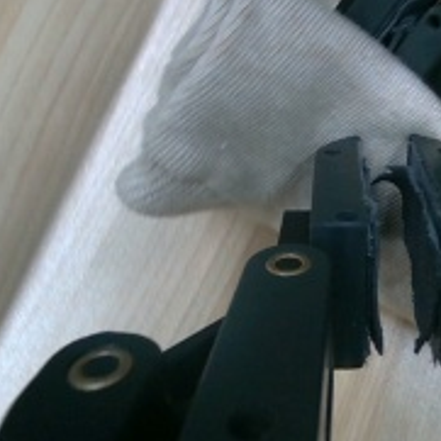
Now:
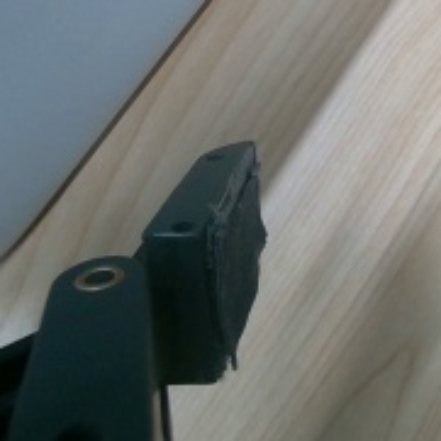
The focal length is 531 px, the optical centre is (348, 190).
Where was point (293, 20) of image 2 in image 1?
out of view
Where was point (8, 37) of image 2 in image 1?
out of view
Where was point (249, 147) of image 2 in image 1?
on the gripper
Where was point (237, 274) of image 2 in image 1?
on the gripper
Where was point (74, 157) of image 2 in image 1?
out of view
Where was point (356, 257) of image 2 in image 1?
out of view
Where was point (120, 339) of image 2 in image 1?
on the gripper
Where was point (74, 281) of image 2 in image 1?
on the gripper
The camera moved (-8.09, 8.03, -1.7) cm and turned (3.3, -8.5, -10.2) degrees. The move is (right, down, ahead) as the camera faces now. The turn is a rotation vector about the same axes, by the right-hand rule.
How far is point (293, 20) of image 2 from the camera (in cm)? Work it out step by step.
In image 1: out of view, so can't triangulate
Depth ≈ 14.9 cm
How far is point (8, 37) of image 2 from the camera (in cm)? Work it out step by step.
In image 1: out of view, so can't triangulate
Depth ≈ 9.2 cm
